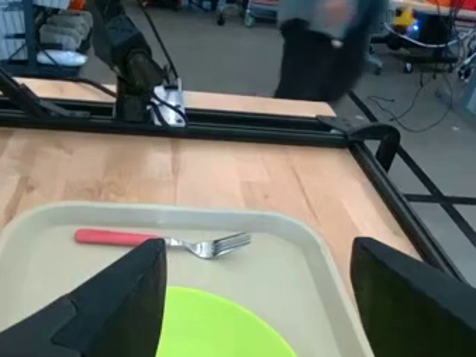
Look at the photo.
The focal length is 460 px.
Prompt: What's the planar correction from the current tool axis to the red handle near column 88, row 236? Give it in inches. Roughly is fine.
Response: left by 6 in, down by 7 in

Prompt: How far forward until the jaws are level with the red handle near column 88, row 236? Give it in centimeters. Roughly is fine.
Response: 34 cm

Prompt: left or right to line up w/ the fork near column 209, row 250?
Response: left

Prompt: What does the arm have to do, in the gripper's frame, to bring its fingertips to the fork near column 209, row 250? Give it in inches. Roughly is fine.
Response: left by 1 in, down by 8 in, forward by 14 in

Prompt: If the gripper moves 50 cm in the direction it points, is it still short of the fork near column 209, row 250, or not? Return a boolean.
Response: false

